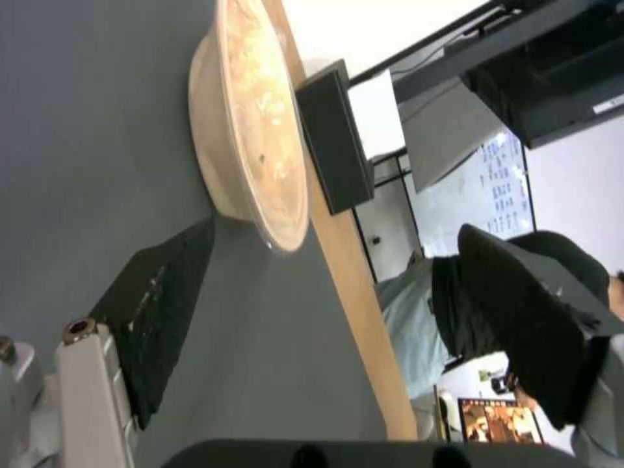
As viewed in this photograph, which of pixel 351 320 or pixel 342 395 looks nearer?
pixel 342 395

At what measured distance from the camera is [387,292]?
1484mm

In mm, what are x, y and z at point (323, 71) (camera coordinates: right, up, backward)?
(23, 229, -585)

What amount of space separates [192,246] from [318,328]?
379mm

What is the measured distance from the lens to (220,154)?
0.846 feet

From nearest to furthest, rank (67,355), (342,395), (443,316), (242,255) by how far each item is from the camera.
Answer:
(67,355) → (242,255) → (342,395) → (443,316)

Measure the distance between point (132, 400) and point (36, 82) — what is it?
181 mm

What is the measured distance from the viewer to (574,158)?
258.0 cm

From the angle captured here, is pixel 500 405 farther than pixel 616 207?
No

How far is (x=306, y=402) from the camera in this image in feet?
1.275

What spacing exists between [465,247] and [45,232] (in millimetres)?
208

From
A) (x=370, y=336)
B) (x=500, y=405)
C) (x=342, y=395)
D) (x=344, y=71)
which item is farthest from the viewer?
(x=500, y=405)

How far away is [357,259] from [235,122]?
1.853 ft

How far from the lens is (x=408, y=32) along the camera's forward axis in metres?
0.627

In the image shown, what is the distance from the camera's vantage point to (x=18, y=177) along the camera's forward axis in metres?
0.163

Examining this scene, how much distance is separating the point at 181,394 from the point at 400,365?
1199mm

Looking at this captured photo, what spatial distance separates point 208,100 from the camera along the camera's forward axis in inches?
10.10

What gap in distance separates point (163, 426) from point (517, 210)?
3.030 meters

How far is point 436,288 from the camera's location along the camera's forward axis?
1312 millimetres

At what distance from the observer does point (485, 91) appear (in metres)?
0.816

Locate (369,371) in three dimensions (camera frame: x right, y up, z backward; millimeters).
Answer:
(122, -210, -656)

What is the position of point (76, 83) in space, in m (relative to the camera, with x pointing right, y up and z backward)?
(-0.150, 0.074, -0.201)

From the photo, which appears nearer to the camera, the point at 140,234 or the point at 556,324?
the point at 556,324
